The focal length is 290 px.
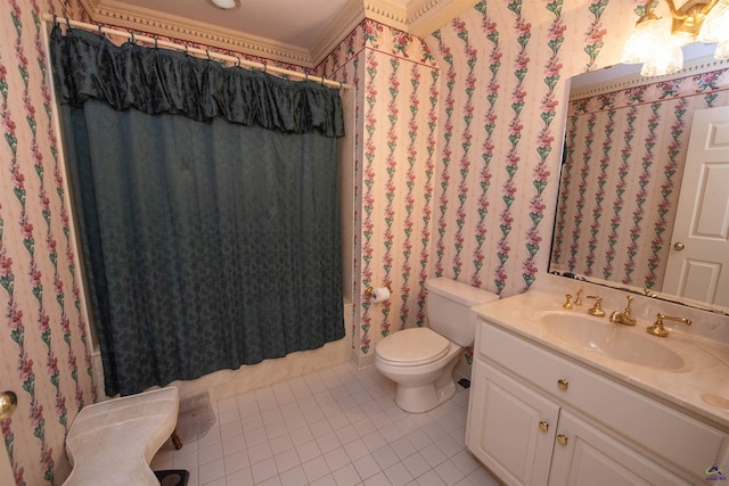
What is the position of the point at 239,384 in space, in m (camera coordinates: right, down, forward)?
(-0.81, 0.92, 1.90)

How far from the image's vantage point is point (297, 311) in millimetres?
2008

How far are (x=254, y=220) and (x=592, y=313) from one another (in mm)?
1815

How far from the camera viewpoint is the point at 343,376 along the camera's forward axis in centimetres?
210

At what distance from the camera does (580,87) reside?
135 centimetres

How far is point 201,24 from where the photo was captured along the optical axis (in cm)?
194

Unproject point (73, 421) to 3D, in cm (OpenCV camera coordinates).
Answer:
(-124, 76, 124)

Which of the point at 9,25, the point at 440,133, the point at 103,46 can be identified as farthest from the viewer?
the point at 440,133

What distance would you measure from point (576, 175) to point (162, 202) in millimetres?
2120

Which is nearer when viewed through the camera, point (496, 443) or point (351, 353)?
point (496, 443)

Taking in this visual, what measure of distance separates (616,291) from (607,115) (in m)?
0.78

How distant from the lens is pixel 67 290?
4.31ft

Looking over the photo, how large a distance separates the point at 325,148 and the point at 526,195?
127cm

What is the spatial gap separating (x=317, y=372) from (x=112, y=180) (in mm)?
1700

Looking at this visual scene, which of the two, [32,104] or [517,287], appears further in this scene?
[517,287]

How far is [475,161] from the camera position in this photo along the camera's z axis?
1861mm

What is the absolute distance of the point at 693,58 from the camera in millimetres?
1051

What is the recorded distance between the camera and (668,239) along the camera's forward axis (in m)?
1.15

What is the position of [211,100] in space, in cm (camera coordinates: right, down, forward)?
(-82, -76, 157)

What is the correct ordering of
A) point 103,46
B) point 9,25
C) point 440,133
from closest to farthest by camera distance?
point 9,25, point 103,46, point 440,133

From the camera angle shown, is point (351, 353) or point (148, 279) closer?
point (148, 279)

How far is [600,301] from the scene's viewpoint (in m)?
1.29

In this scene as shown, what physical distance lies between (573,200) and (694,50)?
0.64 meters
